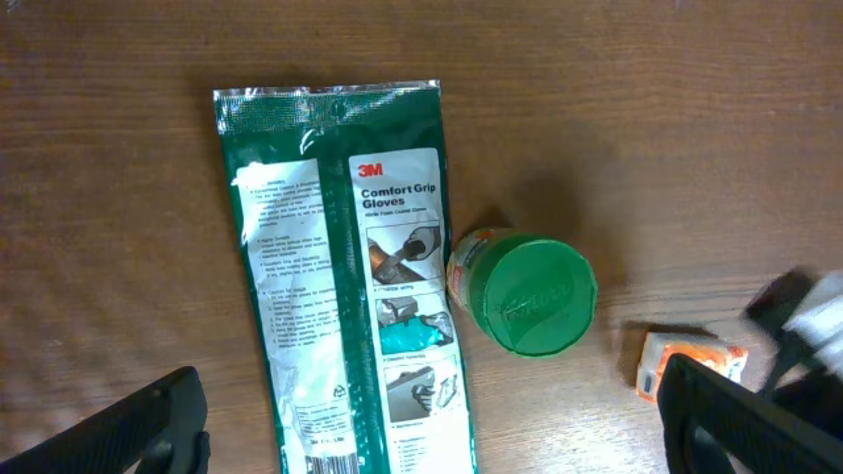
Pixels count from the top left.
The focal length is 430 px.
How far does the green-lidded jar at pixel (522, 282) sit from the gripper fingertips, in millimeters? 141 millimeters
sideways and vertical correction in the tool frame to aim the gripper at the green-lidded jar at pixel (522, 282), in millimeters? 53 millimeters to the right, then 48 millimeters down
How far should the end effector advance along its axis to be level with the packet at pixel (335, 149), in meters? 0.198 meters
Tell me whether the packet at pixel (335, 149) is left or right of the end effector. left
